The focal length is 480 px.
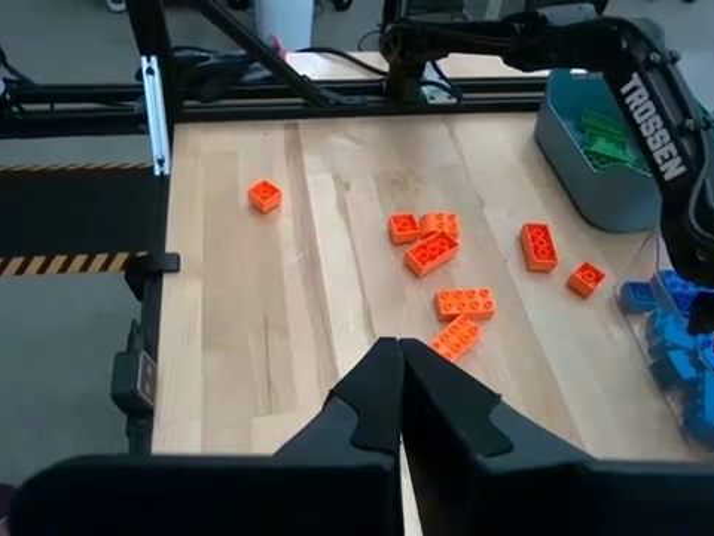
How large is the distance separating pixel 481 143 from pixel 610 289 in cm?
29.4

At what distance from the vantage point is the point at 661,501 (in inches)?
1.39

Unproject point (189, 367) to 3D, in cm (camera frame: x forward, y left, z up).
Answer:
(49.6, 17.2, -10.2)

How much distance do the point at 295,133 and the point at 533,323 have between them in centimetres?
43.3

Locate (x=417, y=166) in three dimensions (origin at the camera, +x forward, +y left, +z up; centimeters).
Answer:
(70.6, -8.8, 14.8)

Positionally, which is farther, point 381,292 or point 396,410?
point 381,292

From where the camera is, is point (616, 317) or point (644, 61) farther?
point (616, 317)

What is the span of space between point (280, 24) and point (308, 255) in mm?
1832

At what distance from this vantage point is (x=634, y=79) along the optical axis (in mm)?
390

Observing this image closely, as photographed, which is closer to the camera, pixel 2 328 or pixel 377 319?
pixel 377 319

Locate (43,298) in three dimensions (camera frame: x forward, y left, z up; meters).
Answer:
(1.463, 0.955, -0.093)

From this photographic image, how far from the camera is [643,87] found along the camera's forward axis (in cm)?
38.6

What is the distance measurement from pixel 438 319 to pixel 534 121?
43.8 centimetres

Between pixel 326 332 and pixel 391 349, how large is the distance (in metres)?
0.441

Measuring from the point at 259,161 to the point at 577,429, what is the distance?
518 millimetres

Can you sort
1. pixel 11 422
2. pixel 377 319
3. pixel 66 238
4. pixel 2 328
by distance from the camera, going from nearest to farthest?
pixel 377 319, pixel 11 422, pixel 2 328, pixel 66 238

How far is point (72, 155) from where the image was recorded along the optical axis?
1.833 meters

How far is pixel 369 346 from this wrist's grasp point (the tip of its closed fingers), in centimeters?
42.4

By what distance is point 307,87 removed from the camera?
0.726 metres

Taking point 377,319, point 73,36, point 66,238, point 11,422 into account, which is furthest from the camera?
point 73,36

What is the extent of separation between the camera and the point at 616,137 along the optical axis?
0.741 m

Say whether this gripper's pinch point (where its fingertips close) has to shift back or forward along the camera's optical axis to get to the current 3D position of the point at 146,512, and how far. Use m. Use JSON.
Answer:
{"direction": "back", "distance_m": 0.074}

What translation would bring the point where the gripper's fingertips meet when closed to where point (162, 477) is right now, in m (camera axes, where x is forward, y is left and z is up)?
(-0.075, 0.025, 0.004)

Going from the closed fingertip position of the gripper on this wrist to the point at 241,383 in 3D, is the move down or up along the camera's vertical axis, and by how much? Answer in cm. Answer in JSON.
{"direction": "down", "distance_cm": 9.8}

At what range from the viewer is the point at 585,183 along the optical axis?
0.648 m

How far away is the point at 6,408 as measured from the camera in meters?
1.269

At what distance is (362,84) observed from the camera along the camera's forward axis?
2.574ft
